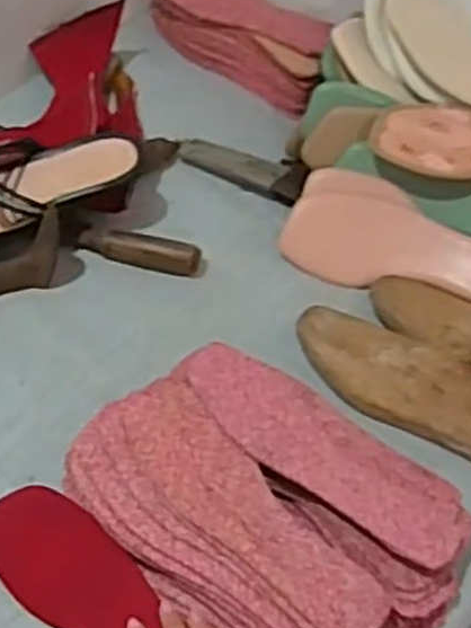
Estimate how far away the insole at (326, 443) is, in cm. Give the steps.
Edge pixels: (187, 359), (467, 553)
Actual size ≈ 26.3 cm
Apparent size = √((467 − 187)² + (553 − 359)²) = 341 px
Focal length ≈ 900 px
Depth = focal length × actual size / apparent size = 900 × 26.3 / 341 = 69.4 cm
